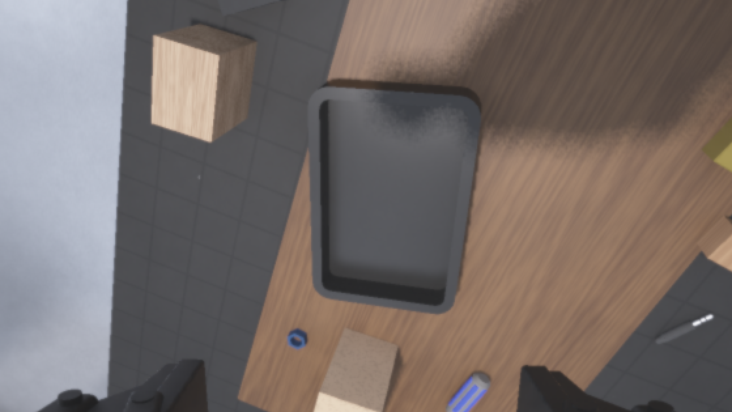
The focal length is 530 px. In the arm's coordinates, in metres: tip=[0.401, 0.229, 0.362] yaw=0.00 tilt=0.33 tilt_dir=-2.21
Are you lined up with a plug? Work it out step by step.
Plug: pixel (681, 330)
Going straight down, the gripper lands at: (444, 117)
Offset right in the image ≈ 0.185 m
Offset up in the image ≈ -0.144 m
Image right, in the arm's axes = (cos(yaw), sin(yaw)) = (cos(0.00), sin(0.00)) = (1.000, 0.000)
Image up, in the arm's axes = (-sin(yaw), cos(yaw)) = (0.000, 1.000)
Move = offset right × image right + offset up × image up = 0.185 × (1.000, 0.000) + (-0.144) × (0.000, 1.000) = (0.185, -0.144) m
Target = tip + move = (0.401, 0.229) + (0.185, -0.144) = (0.586, 0.085) m
Distance to move = √(0.185² + (-0.144)²) = 0.234 m
Lined up (within 0.02 m)? 0.234 ≥ 0.02, so no
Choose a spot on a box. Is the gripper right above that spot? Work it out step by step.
Box: pixel (356, 381)
Going straight down, the gripper lands at: (444, 117)
Offset right in the image ≈ -0.047 m
Offset up in the image ≈ -0.193 m
Image right, in the arm's axes = (cos(yaw), sin(yaw)) = (cos(0.00), sin(0.00)) = (1.000, 0.000)
Image up, in the arm's axes = (-sin(yaw), cos(yaw)) = (0.000, 1.000)
Move = offset right × image right + offset up × image up = -0.047 × (1.000, 0.000) + (-0.193) × (0.000, 1.000) = (-0.047, -0.193) m
Target = tip + move = (0.401, 0.229) + (-0.047, -0.193) = (0.354, 0.036) m
Distance to move = √((-0.047)² + (-0.193)²) = 0.199 m
Lined up (within 0.02 m)? 0.199 ≥ 0.02, so no
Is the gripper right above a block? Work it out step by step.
Block: pixel (201, 80)
Going straight down, the gripper lands at: (444, 117)
Offset right in the image ≈ -0.142 m
Offset up in the image ≈ 0.028 m
Image right, in the arm's axes = (cos(yaw), sin(yaw)) = (cos(0.00), sin(0.00)) = (1.000, 0.000)
Image up, in the arm's axes = (-sin(yaw), cos(yaw)) = (0.000, 1.000)
Move = offset right × image right + offset up × image up = -0.142 × (1.000, 0.000) + 0.028 × (0.000, 1.000) = (-0.142, 0.028) m
Target = tip + move = (0.401, 0.229) + (-0.142, 0.028) = (0.259, 0.257) m
Distance to move = √((-0.142)² + 0.028²) = 0.145 m
Lined up (within 0.02 m)? 0.145 ≥ 0.02, so no
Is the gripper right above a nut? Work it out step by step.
Nut: pixel (296, 342)
Going straight down, the gripper lands at: (444, 117)
Offset right in the image ≈ -0.116 m
Offset up in the image ≈ -0.210 m
Image right, in the arm's axes = (cos(yaw), sin(yaw)) = (cos(0.00), sin(0.00)) = (1.000, 0.000)
Image up, in the arm's axes = (-sin(yaw), cos(yaw)) = (0.000, 1.000)
Move = offset right × image right + offset up × image up = -0.116 × (1.000, 0.000) + (-0.210) × (0.000, 1.000) = (-0.116, -0.210) m
Target = tip + move = (0.401, 0.229) + (-0.116, -0.210) = (0.285, 0.019) m
Distance to move = √((-0.116)² + (-0.210)²) = 0.240 m
Lined up (within 0.02 m)? 0.240 ≥ 0.02, so no
